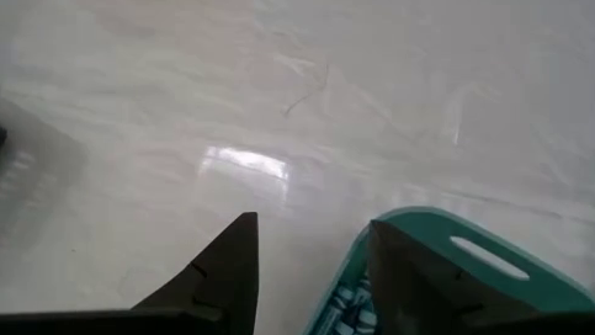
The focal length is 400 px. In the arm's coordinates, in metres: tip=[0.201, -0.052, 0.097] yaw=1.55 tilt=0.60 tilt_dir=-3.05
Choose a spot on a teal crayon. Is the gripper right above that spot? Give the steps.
Teal crayon: pixel (340, 301)
Where the gripper would land: (313, 250)
Error right in the image ≈ 0.012 m
Error up in the image ≈ -0.024 m
Image right, in the arm's axes = (cos(yaw), sin(yaw)) = (cos(1.55), sin(1.55)) = (0.021, 1.000)
Image up, in the arm's axes = (-sin(yaw), cos(yaw)) = (-1.000, 0.021)
Move = error right × image right + error up × image up = 0.012 × (0.021, 1.000) + (-0.024) × (-1.000, 0.021) = (0.024, 0.011) m
Target = tip + move = (0.201, -0.052) + (0.024, 0.011) = (0.225, -0.041) m
Length of the move = √(0.024² + 0.011²) = 0.026 m
Lined up (within 0.02 m)? 0.026 ≥ 0.02, so no
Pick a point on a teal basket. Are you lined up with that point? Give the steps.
Teal basket: pixel (521, 277)
Where the gripper would land: (313, 250)
Error right in the image ≈ 0.082 m
Error up in the image ≈ -0.012 m
Image right, in the arm's axes = (cos(yaw), sin(yaw)) = (cos(1.55), sin(1.55)) = (0.021, 1.000)
Image up, in the arm's axes = (-sin(yaw), cos(yaw)) = (-1.000, 0.021)
Move = error right × image right + error up × image up = 0.082 × (0.021, 1.000) + (-0.012) × (-1.000, 0.021) = (0.014, 0.082) m
Target = tip + move = (0.201, -0.052) + (0.014, 0.082) = (0.215, 0.030) m
Length of the move = √(0.014² + 0.082²) = 0.083 m
Lined up (within 0.02 m)? 0.083 ≥ 0.02, so no
